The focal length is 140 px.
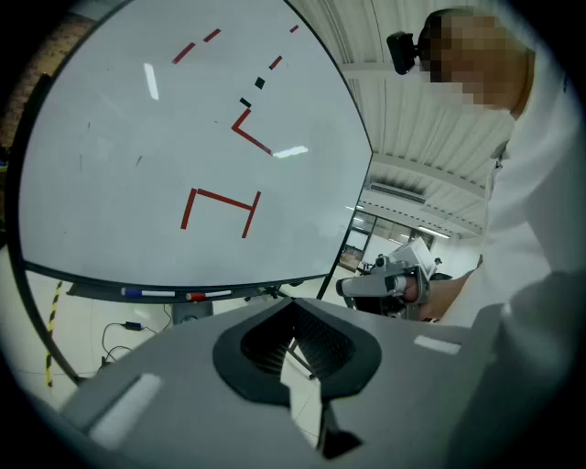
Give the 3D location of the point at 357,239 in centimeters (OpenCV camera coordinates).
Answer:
(188.1, 19.5, 384.9)

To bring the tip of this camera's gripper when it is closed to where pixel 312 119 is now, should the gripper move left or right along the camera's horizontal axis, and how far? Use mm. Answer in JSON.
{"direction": "right", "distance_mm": 51}

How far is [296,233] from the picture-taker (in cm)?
47.5

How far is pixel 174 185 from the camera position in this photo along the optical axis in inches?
7.61

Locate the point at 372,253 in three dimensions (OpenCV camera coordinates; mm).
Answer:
(2338, 606, 3769)

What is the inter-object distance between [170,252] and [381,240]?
447.0 cm

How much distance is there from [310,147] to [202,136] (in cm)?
30.6

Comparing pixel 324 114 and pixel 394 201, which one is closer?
pixel 324 114

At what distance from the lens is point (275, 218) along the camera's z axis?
389 mm

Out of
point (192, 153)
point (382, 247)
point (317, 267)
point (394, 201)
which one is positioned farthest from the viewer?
point (382, 247)

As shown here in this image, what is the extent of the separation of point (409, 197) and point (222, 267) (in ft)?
10.769

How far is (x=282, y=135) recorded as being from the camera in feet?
1.016

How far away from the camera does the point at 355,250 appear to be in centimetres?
377.8

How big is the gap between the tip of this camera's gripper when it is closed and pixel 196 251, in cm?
26.2

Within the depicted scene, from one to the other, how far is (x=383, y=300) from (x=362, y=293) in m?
0.074

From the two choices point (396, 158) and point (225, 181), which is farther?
point (396, 158)

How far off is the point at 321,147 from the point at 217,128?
1.102 ft

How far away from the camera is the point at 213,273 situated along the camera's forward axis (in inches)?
11.93

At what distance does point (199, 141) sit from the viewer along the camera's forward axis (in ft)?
0.640

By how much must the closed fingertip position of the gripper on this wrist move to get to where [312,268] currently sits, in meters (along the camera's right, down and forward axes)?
(0.084, 0.120, 0.539)

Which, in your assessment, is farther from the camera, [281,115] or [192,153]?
[281,115]

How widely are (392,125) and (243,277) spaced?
2.274 m

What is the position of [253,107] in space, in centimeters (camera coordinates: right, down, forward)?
(-8.8, -27.3, 23.3)

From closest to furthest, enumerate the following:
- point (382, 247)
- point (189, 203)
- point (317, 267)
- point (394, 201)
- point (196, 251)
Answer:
point (189, 203)
point (196, 251)
point (317, 267)
point (394, 201)
point (382, 247)

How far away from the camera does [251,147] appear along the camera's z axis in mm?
269

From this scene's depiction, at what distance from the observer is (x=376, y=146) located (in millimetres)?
1777

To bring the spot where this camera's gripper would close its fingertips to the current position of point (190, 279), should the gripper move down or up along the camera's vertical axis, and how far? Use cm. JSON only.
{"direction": "down", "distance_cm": 5.4}
